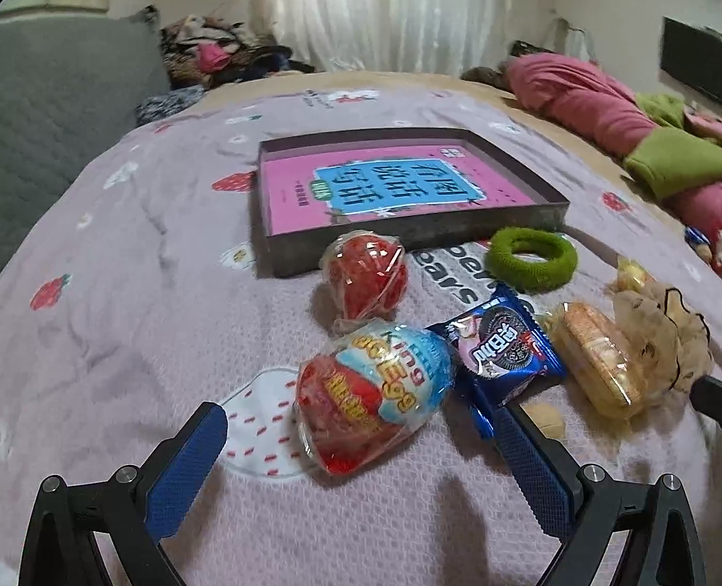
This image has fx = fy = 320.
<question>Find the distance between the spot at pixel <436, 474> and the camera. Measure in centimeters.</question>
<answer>12.6</answer>
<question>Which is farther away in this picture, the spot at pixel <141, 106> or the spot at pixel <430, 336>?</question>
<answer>spot at pixel <141, 106></answer>
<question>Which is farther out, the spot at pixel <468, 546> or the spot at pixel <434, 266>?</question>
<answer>spot at pixel <434, 266></answer>
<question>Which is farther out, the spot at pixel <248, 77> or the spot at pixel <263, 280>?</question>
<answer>spot at pixel <248, 77></answer>
